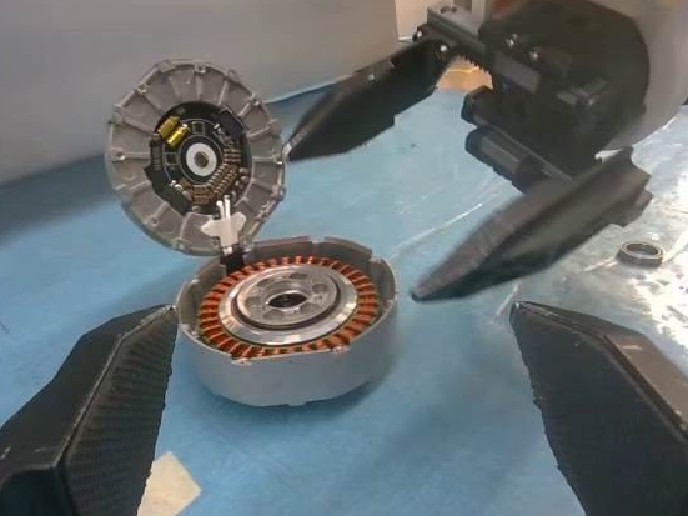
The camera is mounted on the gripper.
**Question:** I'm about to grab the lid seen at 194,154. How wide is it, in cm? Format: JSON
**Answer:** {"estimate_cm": 8.5}

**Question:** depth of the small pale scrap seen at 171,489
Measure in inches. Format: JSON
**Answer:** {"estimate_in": 6.7}

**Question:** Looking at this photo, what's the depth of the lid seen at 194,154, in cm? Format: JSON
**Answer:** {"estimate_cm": 23.2}

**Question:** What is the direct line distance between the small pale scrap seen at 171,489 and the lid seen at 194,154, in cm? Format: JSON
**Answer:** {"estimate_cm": 14.6}

